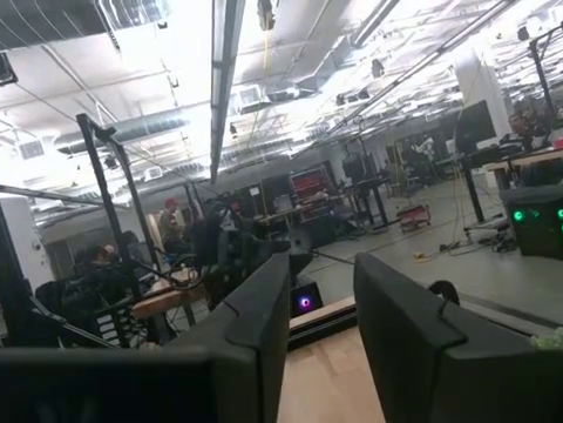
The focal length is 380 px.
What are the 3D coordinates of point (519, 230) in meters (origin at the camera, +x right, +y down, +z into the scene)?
(2.076, 0.168, 3.236)

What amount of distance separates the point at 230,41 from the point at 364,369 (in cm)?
340.1

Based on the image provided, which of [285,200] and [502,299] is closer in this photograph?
[502,299]

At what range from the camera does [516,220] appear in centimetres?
323.4

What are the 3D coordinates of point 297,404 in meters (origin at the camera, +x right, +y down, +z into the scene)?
(0.023, 0.283, 0.553)

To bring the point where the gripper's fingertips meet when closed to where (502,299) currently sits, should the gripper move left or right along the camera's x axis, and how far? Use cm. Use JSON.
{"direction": "right", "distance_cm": 153.8}

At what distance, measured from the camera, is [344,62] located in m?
5.02

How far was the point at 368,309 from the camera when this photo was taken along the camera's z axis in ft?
0.32

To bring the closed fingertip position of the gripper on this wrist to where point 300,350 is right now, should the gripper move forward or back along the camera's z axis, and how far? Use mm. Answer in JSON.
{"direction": "forward", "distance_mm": 633}

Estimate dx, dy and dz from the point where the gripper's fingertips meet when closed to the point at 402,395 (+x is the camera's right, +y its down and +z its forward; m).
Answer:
(0.012, 0.021, -0.030)

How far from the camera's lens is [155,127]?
486.2cm

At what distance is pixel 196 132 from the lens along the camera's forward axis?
5.13m

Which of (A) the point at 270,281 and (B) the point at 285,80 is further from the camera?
(B) the point at 285,80

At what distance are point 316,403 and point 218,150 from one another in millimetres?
4908

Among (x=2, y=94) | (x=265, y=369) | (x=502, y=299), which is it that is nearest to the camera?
(x=265, y=369)

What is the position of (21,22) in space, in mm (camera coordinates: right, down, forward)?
(-1597, -1158, 2343)

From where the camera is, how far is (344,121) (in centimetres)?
525.6

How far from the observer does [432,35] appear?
4.68m

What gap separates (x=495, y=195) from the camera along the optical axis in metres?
4.12

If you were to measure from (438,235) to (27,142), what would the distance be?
194.89 inches

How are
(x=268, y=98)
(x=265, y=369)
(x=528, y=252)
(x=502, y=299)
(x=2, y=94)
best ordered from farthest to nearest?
(x=268, y=98)
(x=2, y=94)
(x=528, y=252)
(x=502, y=299)
(x=265, y=369)

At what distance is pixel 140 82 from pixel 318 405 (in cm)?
425.5

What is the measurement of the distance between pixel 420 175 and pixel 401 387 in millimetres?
5288

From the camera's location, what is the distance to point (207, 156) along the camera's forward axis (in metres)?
5.25

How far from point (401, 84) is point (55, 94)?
13.482 ft

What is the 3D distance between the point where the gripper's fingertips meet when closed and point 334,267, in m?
4.72

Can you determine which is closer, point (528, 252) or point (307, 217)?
point (528, 252)
